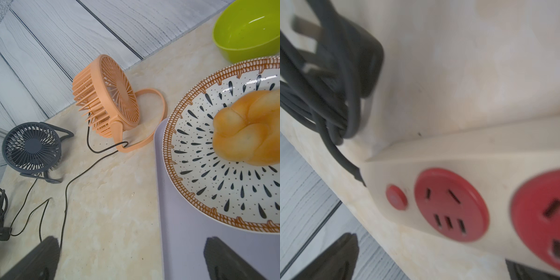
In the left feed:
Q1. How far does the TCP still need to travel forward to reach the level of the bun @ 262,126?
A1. Looks like 10.0 cm.

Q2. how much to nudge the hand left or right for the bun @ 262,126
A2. For the bun @ 262,126: 13.9 cm right.

